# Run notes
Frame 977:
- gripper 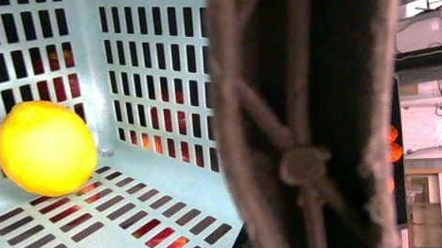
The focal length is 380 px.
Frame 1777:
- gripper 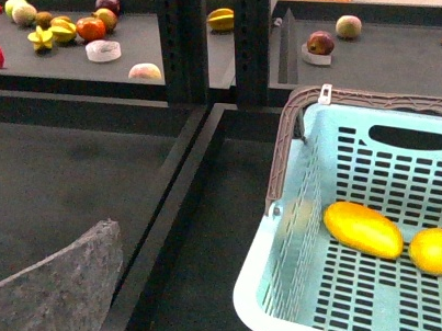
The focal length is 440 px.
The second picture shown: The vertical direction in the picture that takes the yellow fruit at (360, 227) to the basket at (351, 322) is down.
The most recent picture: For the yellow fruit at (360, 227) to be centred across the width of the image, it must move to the left.
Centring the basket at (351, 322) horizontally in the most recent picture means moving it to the left.
